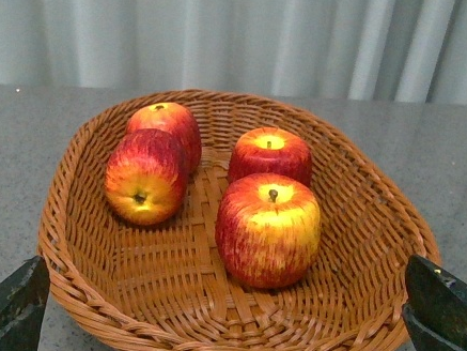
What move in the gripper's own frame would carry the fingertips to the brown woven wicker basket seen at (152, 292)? 0.028 m left; 0.136 m down; 0.123 m forward
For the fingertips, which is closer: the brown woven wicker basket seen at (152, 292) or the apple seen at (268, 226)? the apple
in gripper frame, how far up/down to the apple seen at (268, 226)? 0.084 m down
